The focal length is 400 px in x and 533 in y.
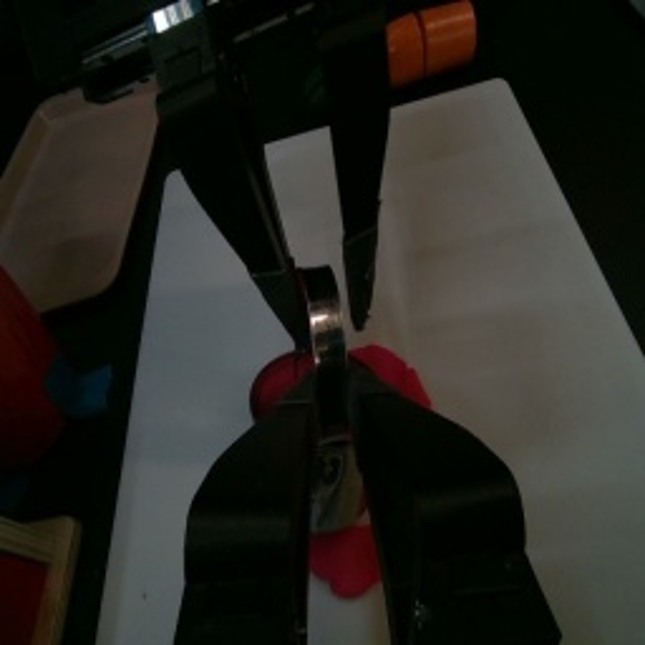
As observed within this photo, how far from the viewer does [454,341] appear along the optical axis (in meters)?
0.222

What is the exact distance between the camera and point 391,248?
25.9cm

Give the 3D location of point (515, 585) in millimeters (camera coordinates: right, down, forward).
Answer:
(33, 34, 68)

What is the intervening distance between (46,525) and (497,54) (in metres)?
0.407

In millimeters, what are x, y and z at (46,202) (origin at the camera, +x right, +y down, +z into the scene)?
(-249, -84, 348)

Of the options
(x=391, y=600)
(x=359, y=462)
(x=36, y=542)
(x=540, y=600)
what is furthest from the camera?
(x=36, y=542)

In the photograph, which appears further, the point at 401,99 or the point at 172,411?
the point at 401,99

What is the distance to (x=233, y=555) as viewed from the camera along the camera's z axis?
0.228 ft

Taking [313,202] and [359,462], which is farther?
[313,202]

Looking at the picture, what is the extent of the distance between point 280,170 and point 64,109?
26.9 cm

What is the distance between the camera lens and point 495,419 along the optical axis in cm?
19.9

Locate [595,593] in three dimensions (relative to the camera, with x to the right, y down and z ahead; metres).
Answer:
(0.112, 0.083, 0.162)

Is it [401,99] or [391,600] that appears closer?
[391,600]

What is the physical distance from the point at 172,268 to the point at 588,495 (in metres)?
0.270

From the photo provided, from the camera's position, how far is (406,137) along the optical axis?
0.302 metres

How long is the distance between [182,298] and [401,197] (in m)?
0.161

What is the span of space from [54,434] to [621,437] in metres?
0.310

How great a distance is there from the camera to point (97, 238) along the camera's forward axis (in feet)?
1.031

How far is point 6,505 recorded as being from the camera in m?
0.227

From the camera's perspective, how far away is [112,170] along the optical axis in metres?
0.351

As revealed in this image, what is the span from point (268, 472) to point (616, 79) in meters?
0.350

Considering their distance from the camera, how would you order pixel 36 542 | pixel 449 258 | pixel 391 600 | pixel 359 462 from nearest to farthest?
pixel 391 600 < pixel 359 462 < pixel 36 542 < pixel 449 258

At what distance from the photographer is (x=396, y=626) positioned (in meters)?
0.100
